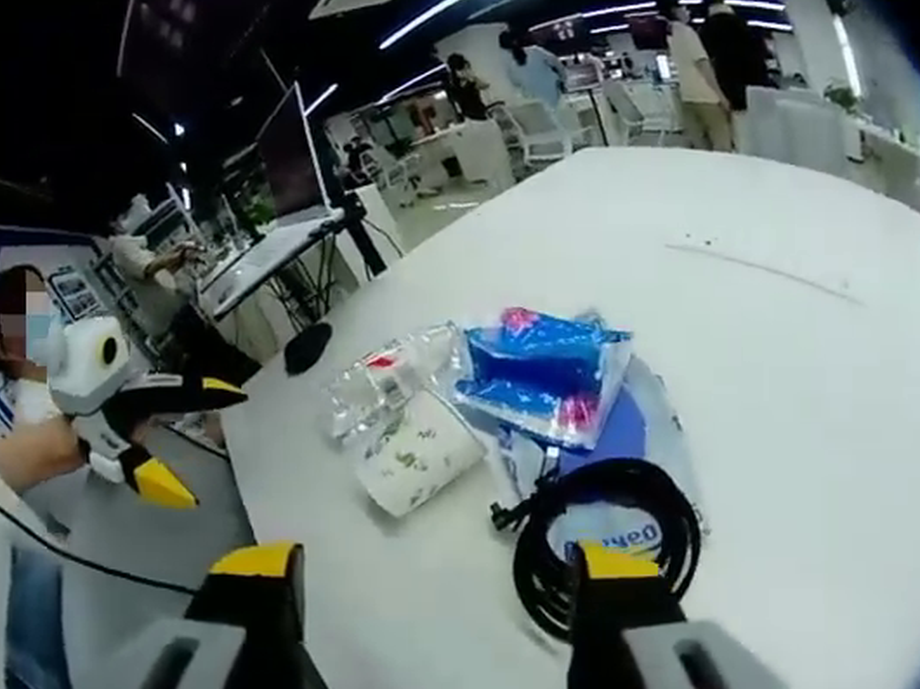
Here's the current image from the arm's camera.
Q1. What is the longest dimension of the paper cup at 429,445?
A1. 0.08m

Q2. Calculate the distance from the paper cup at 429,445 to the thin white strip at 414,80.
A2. 5.74m

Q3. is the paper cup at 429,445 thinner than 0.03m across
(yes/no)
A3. no

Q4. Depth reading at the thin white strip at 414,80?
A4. 3.91m

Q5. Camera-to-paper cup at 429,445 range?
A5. 0.24m

